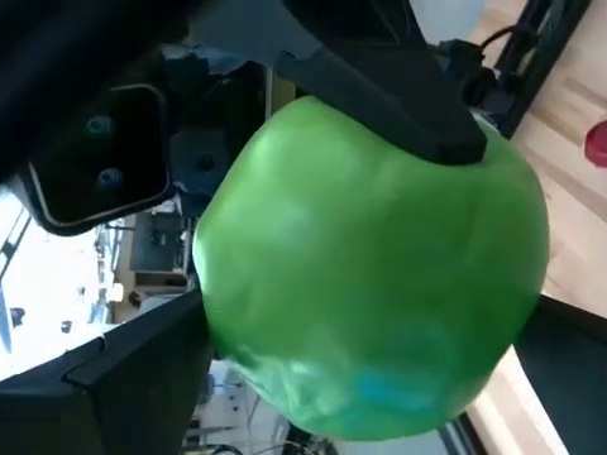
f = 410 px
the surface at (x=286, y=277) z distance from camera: 2.7 inches
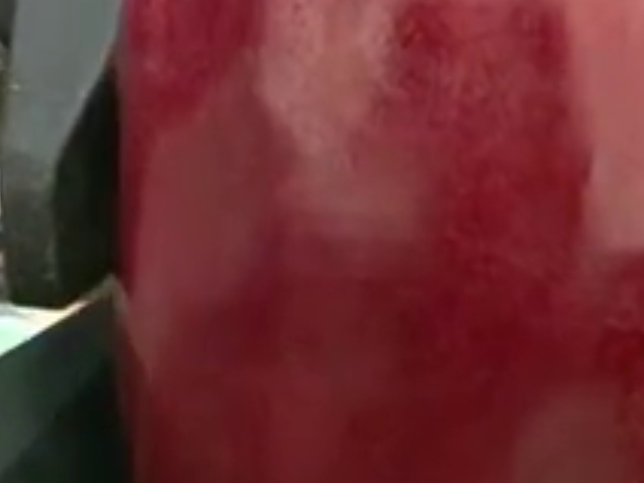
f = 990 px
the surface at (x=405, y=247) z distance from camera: 2.4 inches
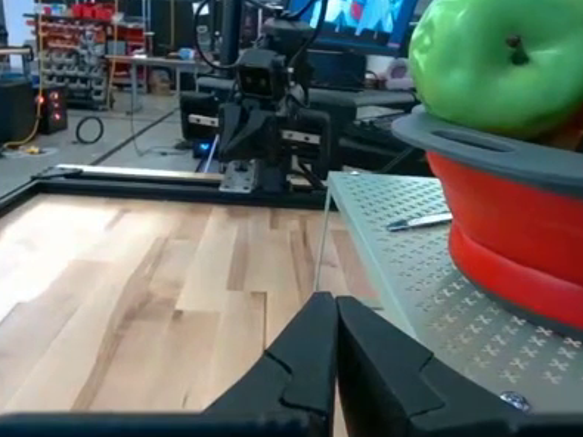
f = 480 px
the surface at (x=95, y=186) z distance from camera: 20.5 inches
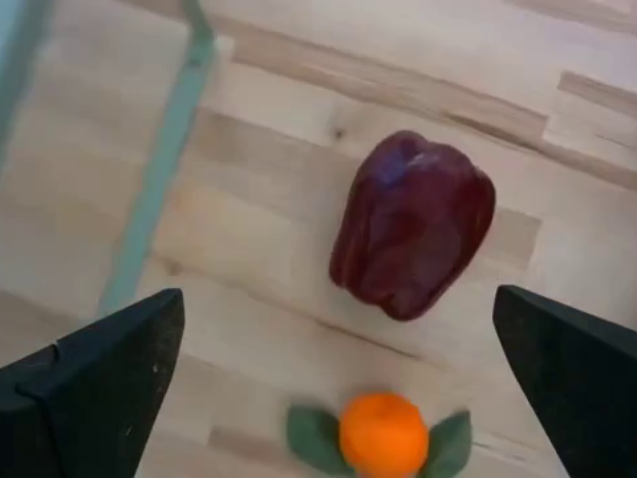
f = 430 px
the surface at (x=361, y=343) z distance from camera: 9.5 inches
